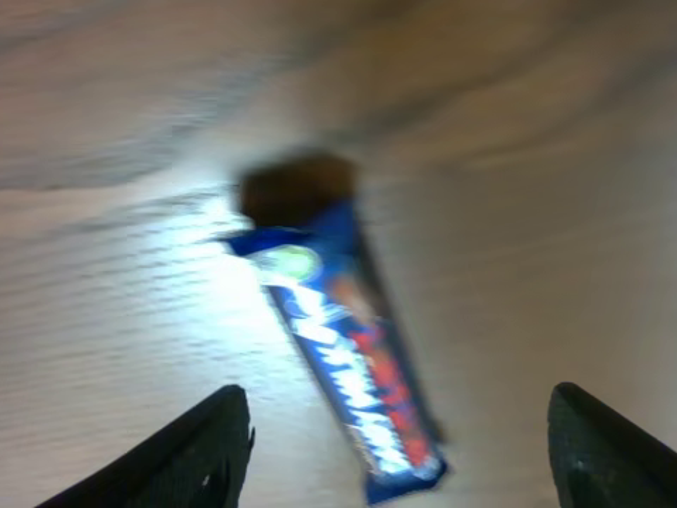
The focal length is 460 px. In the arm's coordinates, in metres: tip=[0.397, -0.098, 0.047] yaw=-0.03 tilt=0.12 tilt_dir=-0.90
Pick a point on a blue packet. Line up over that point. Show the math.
Blue packet: pixel (310, 258)
Where the gripper would land: (379, 269)
Offset right in the picture ~ -0.019 m
Offset up in the picture ~ 0.012 m
Picture right, in the arm's axes = (cos(yaw), sin(yaw)) = (cos(-0.03), sin(-0.03)) = (1.000, -0.030)
Picture up, in the arm's axes = (-sin(yaw), cos(yaw)) = (0.030, 1.000)
Move = offset right * picture right + offset up * picture up = -0.019 * (1.000, -0.030) + 0.012 * (0.030, 1.000) = (-0.019, 0.013) m
Goal = tip + move = (0.397, -0.098) + (-0.019, 0.013) = (0.378, -0.085) m
Distance to move = sqrt((-0.019)**2 + 0.013**2) = 0.023 m
Lined up already (within 0.02 m)? 0.023 >= 0.02, so no
